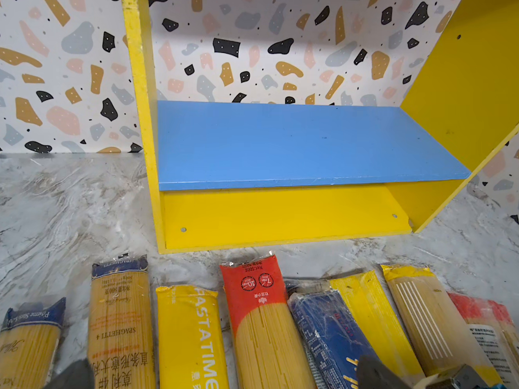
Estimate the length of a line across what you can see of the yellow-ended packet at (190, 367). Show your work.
Physical size: about 7.9 cm
Edge pixels: (159, 369), (226, 366)
Size in pixels = sqrt((226 - 159)^2 + (369 - 366)^2) = 67 px
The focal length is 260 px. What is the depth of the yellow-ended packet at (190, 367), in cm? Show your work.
Depth = focal length * physical size / size in pixels = 260 * 7.9 / 67 = 30.7 cm
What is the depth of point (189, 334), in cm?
33.2
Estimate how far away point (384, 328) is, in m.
0.371
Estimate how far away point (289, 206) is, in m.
0.519
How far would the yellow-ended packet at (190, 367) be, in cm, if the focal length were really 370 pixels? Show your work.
Depth = focal length * physical size / size in pixels = 370 * 7.9 / 67 = 43.6 cm
